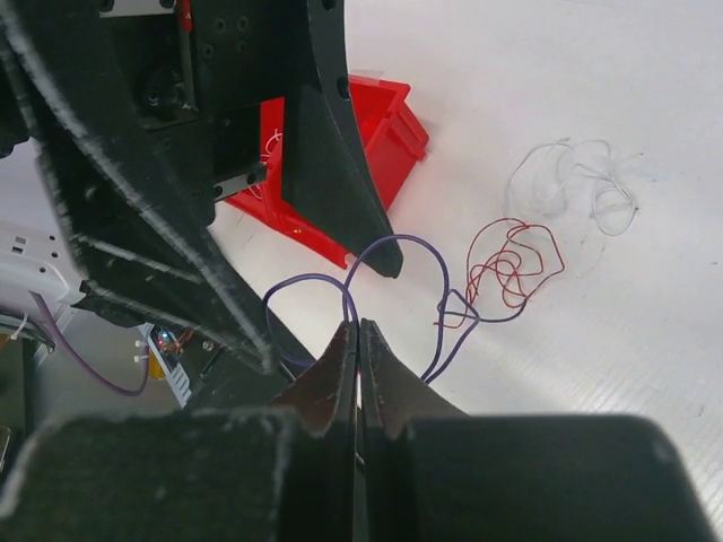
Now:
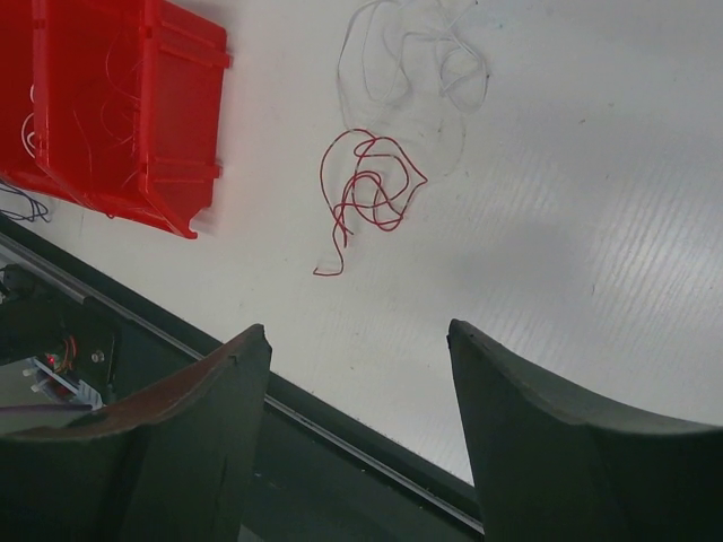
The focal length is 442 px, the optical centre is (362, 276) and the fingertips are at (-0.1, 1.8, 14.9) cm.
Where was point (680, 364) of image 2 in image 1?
out of view
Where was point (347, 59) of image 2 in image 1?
[519, 175]
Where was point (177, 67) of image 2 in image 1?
[393, 144]
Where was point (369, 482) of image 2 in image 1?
out of view
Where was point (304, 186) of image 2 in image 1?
[452, 249]
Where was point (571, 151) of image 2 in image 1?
[697, 285]
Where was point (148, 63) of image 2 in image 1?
[377, 134]
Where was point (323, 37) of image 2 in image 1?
[505, 157]
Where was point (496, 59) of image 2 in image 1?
[645, 202]
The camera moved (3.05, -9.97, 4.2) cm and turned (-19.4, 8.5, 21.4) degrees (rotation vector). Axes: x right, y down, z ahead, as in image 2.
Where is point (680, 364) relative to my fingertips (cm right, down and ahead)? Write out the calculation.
Match in image 1: out of view, so can't triangulate
Depth ≈ 25.7 cm
Right of the camera ≈ 18.7 cm
Down from the camera ≈ 5.1 cm
Offset = (right, down, depth) - fingertips = (18.7, 5.1, 25.7) - (-0.1, 1.8, 14.9) = (18.8, 3.3, 10.8) cm
If I closed now, would that point be between the fingertips? no
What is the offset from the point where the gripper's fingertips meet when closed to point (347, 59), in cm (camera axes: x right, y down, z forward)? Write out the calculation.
Match in image 1: (519, 175)
Lens distortion: small
Without the rotation = (519, 175) rotated by (19.4, -8.5, -21.4) degrees = (386, -41)
Shift in y = -41 - 59 = -100 px
Pixels from centre = -41 - 276 = -317 px
Depth = (focal length · move down - pixels from centre · move ahead) / shift = (442 · (-9.97) - (-317) · 4.2) / (-100) = (-4406.74 - (-1331.4)) / (-100) = -3075.34 / (-100) = 30.8 cm
Right of the camera ≈ -1.1 cm
Down from the camera ≈ -15.3 cm
Offset = (right, down, depth) - fingertips = (-1.1, -15.3, 30.8) - (-0.1, 1.8, 14.9) = (-1.0, -17.1, 15.9) cm
If I closed now, would that point be between the fingertips? no
